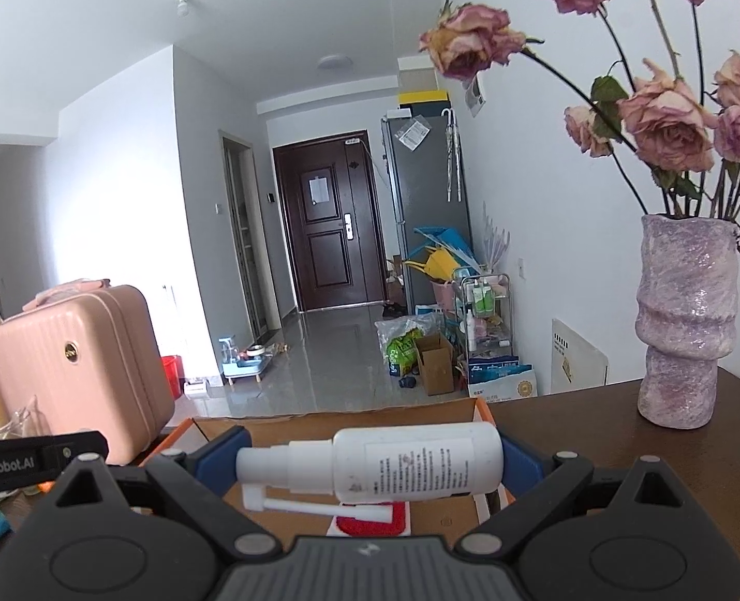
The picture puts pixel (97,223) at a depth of 2.50 meters.
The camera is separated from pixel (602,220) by 0.87 meters.
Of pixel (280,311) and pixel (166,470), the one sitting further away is pixel (280,311).
